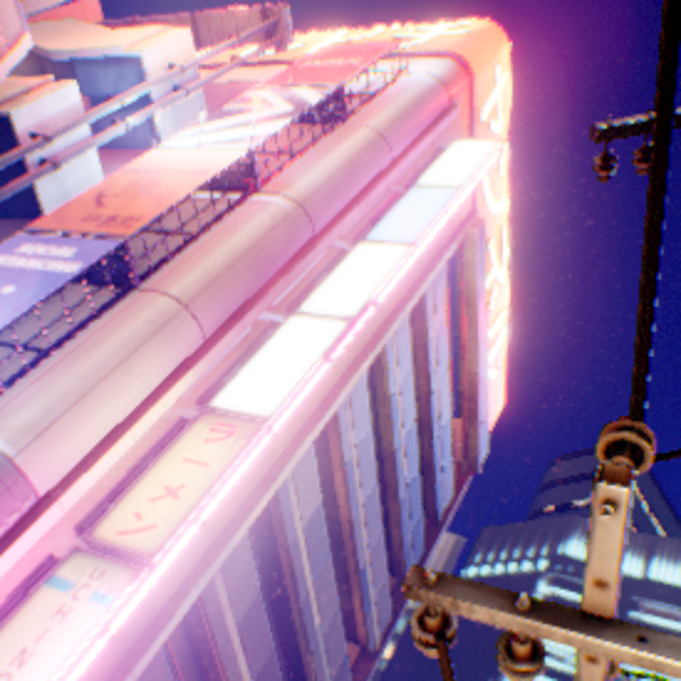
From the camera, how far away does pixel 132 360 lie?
41.7 feet

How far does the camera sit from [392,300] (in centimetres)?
2249

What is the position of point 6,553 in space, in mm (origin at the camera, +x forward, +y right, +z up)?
(9912, -4468, -2840)

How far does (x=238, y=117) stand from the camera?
64.8 feet

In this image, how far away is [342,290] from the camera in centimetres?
1704

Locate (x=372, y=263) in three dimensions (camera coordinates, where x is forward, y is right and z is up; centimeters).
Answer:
(1800, 62, 163)

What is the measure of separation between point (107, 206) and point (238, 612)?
8.79m

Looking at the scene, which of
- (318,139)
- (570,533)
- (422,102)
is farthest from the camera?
(570,533)

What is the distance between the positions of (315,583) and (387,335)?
22.3 ft

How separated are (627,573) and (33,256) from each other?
72556 millimetres

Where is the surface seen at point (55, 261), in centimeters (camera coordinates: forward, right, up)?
(1353, -499, 135)

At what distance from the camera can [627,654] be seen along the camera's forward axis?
7.23ft

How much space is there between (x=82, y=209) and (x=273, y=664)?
11171 mm

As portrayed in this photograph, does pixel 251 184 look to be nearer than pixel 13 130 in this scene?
No

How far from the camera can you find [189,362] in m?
13.6

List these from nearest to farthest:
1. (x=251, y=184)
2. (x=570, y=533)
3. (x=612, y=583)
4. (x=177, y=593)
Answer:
(x=612, y=583), (x=177, y=593), (x=251, y=184), (x=570, y=533)

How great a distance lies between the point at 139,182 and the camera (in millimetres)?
16598

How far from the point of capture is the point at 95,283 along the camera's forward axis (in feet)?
48.3

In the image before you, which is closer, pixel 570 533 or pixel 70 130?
pixel 70 130

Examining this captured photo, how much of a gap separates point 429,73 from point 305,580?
15.1 meters

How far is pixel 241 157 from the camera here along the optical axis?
17088 mm

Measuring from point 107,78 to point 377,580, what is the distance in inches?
640

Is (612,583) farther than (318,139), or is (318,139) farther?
(318,139)
